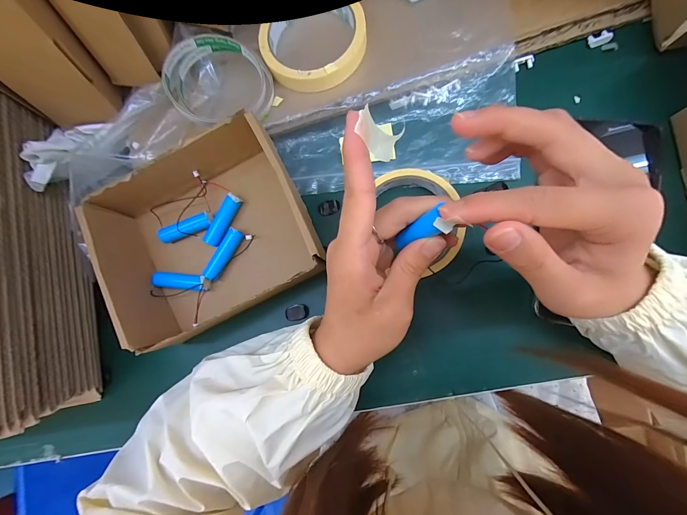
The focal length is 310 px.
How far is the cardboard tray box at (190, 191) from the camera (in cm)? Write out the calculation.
Endpoints: (98, 287), (295, 186)
Real span ~ 19.4 cm
Apparent span = sqrt((295 - 98)**2 + (287 - 186)**2) = 221 px
Depth = focal length * real span / apparent span = 310 * 19.4 / 221 = 27.2 cm
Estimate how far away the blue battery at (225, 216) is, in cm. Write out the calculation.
Endpoints: (236, 195), (208, 245)
Real span ~ 5.2 cm
Apparent span = sqrt((236 - 208)**2 + (245 - 195)**2) = 57 px
Depth = focal length * real span / apparent span = 310 * 5.2 / 57 = 28.3 cm
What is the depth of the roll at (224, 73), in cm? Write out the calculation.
Endpoints: (161, 81), (273, 81)
Real span ~ 10.0 cm
Apparent span = 273 - 161 = 112 px
Depth = focal length * real span / apparent span = 310 * 10.0 / 112 = 27.7 cm
